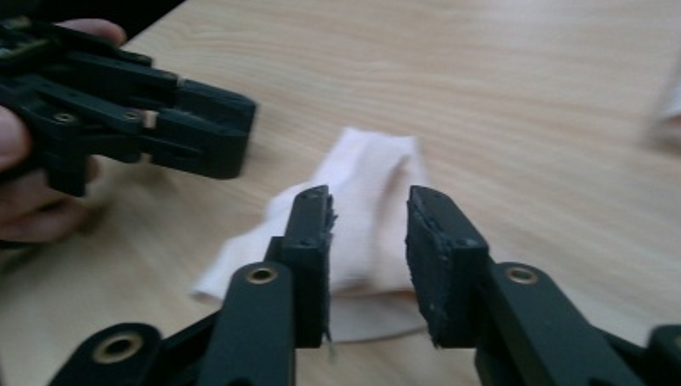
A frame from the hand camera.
Find the distance between the point at column 150, row 272 and the camera. Answer in centimeters. Reply in plain English. -> Maybe 18.3 centimeters.
What is the range offset of the point at column 332, row 39 behind the point at column 351, row 143? Answer in centimeters. Reply in plain English. -> 7.9 centimeters, approximately.
How far away from the viewer does the point at column 606, row 116 sit? Answer in centimeters. Reply in plain English. -> Roughly 15.6 centimeters from the viewpoint.
Depth reading at the point at column 518, row 39? Answer in centimeters. Reply in plain English. -> Close to 20.3 centimeters.
